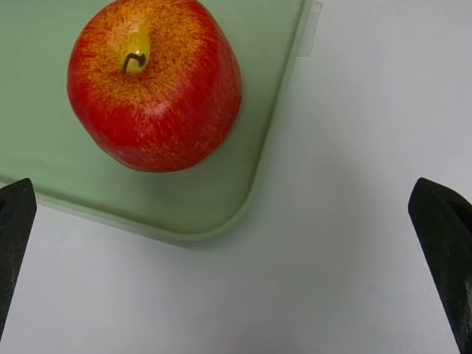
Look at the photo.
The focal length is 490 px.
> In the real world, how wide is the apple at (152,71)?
Just about 7.0 cm.
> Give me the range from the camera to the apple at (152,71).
The apple at (152,71) sits about 20.0 cm away.
